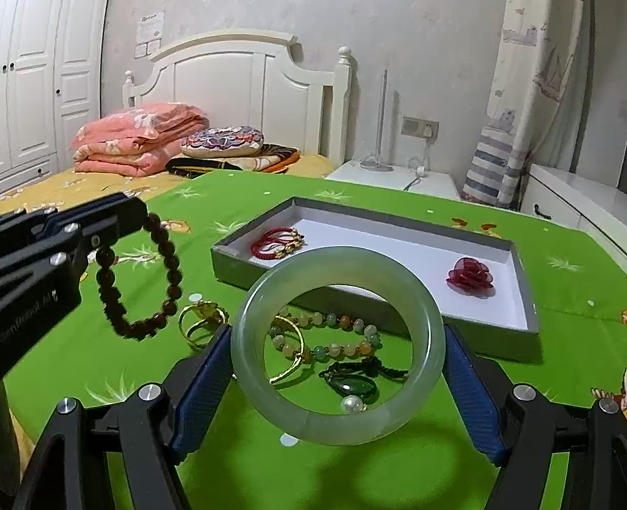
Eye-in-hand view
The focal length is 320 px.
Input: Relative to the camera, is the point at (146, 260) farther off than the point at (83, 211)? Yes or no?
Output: yes
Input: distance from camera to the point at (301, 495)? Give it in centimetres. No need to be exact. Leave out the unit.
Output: 13
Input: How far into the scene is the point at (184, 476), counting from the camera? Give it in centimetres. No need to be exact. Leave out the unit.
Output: 13
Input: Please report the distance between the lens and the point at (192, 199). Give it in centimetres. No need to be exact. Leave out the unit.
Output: 50
